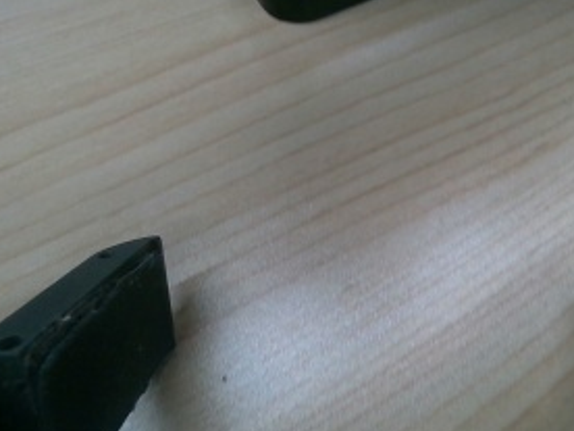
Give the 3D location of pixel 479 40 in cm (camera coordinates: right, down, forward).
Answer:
(5.8, -5.3, 13.1)

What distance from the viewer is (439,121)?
0.392 feet

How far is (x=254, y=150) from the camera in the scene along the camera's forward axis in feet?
0.40

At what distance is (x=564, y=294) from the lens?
9.5 centimetres

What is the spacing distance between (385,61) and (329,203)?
5.0cm

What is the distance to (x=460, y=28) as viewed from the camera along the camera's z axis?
134 mm

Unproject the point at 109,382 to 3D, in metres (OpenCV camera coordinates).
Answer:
(-0.026, 0.025, 0.070)

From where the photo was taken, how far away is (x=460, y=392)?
0.09 m

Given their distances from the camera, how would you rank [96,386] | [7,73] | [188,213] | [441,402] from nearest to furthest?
[96,386]
[441,402]
[188,213]
[7,73]

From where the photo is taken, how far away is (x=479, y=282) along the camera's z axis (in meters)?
0.10

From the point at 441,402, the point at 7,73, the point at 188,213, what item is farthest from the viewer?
the point at 7,73

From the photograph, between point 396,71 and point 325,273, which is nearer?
point 325,273

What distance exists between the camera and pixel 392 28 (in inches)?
5.39

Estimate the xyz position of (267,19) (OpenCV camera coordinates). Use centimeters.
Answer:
(-0.6, -6.1, 14.3)

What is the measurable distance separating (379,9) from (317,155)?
5.8 centimetres

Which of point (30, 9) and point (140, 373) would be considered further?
point (30, 9)

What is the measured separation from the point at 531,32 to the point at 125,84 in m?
0.12

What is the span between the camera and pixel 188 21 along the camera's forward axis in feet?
0.48

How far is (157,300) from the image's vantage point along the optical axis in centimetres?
8.3

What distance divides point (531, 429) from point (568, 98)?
0.09m

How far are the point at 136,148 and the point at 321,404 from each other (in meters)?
0.08

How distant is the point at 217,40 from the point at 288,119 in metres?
0.04

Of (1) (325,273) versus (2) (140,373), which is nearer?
(2) (140,373)
